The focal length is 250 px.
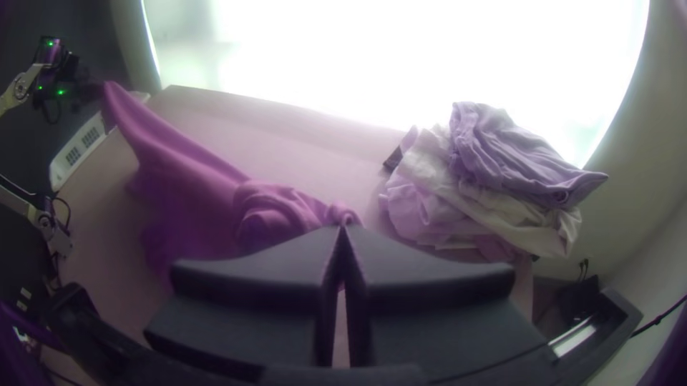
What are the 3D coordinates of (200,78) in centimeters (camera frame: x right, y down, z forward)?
(-61.1, -36.2, 87.5)

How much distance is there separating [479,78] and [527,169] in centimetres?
33.5

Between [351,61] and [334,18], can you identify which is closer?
[334,18]

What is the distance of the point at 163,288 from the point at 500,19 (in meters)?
0.840

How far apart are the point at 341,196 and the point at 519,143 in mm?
326

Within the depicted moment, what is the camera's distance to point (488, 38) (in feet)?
1.480

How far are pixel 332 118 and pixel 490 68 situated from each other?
42.0 cm

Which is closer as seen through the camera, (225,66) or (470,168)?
(470,168)

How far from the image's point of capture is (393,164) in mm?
476

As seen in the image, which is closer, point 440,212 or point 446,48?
point 440,212

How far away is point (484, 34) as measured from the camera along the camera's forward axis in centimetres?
44.9

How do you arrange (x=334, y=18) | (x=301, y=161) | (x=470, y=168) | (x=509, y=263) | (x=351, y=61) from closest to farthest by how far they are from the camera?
(x=470, y=168), (x=509, y=263), (x=301, y=161), (x=334, y=18), (x=351, y=61)

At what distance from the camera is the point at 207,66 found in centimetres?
81.9

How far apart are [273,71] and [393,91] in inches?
15.22

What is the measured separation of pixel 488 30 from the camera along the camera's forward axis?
1.438 feet

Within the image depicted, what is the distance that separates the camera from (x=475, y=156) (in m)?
0.288

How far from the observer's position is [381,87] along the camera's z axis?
0.649 meters

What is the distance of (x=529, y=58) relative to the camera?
1.409 feet

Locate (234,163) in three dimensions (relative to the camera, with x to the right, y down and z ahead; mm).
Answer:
(-229, -1, 478)

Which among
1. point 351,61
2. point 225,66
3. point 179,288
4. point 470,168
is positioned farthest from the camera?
point 225,66

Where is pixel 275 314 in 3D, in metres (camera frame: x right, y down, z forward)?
(-0.013, 0.028, 0.037)

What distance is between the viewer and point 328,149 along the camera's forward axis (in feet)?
1.686

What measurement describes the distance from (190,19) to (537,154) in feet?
3.705
